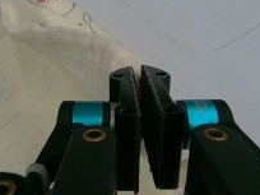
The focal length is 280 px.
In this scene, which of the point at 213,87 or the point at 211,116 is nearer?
the point at 211,116

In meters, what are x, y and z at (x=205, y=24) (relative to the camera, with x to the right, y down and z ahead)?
(0.065, -0.063, 0.242)

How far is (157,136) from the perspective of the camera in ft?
0.27

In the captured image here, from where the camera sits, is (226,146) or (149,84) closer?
(226,146)

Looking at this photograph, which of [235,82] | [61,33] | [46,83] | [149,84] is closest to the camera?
[149,84]

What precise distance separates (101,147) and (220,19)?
0.695 feet

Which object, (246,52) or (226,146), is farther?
(246,52)

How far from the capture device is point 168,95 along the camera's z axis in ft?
0.29

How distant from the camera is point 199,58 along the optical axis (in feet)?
0.73

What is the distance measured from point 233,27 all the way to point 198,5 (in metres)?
0.04

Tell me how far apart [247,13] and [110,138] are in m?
0.22

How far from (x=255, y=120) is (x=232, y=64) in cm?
4.9

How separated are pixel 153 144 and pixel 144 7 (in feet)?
0.71

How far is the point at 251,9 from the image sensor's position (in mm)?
241

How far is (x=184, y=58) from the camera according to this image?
22.6 cm

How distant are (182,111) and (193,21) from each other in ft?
0.62

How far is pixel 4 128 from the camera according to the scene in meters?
0.22

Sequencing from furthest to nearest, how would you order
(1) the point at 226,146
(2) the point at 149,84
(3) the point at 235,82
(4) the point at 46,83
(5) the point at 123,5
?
1. (5) the point at 123,5
2. (4) the point at 46,83
3. (3) the point at 235,82
4. (2) the point at 149,84
5. (1) the point at 226,146

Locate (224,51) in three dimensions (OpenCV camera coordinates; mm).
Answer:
(74, -36, 222)

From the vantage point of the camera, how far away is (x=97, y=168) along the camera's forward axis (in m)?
0.06

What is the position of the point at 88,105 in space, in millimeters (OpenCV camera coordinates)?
(-13, 2, 86)

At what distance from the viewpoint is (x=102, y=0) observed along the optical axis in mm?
294

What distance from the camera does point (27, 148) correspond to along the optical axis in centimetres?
20.6
